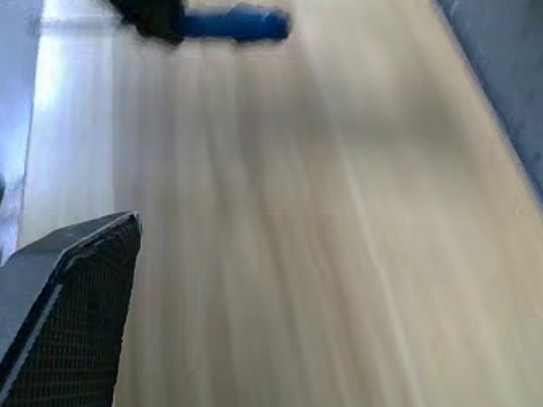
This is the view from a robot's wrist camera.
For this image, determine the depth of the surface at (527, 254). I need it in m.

Around 0.330 metres.

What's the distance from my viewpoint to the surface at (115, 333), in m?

About 0.092 metres from the camera.

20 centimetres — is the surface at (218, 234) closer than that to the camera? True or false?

False

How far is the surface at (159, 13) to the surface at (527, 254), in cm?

About 23.1 centimetres, straight-line.

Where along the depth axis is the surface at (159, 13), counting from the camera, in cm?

Its depth is about 33.2 centimetres.

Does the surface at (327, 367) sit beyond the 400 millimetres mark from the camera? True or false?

False

